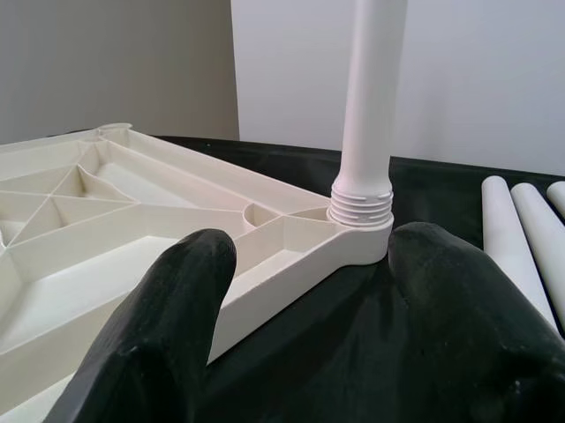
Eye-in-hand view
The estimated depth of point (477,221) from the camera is 34.7 centimeters.
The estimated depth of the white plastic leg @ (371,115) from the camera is 25.0 centimeters.
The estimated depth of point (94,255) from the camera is 27.1 centimeters.
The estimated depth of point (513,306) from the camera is 6.1 centimeters.
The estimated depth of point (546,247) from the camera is 25.7 centimeters.
